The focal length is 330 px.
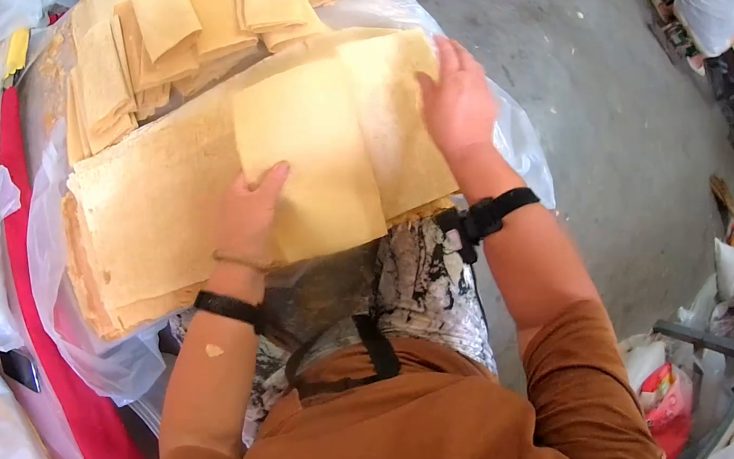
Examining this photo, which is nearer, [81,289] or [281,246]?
[281,246]

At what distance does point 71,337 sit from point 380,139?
0.657 metres

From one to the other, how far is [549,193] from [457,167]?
0.300 meters

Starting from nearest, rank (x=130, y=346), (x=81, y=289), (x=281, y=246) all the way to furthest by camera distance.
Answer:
1. (x=281, y=246)
2. (x=81, y=289)
3. (x=130, y=346)

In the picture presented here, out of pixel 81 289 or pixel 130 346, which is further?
pixel 130 346

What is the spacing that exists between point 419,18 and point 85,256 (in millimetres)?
748

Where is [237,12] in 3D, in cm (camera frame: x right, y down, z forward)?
(-19.8, -36.4, 42.9)

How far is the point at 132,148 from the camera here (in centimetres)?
44.8

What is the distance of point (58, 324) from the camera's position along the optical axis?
0.394 m

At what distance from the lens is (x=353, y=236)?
431 millimetres

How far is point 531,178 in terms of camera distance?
0.555 metres

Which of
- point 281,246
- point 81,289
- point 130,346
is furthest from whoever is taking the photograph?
point 130,346

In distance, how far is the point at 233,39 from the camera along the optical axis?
17.11 inches

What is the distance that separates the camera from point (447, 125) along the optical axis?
353 mm

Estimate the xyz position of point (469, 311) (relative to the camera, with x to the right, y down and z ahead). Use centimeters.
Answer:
(15.5, 11.9, 46.9)

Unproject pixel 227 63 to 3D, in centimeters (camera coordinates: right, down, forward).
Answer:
(-22.7, -28.8, 47.5)

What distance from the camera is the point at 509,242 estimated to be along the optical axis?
0.314 meters

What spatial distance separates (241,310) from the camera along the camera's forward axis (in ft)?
3.303

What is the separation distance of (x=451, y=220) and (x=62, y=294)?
0.678 m

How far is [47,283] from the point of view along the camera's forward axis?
1.130ft

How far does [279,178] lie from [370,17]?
373mm

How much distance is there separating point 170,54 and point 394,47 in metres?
0.342
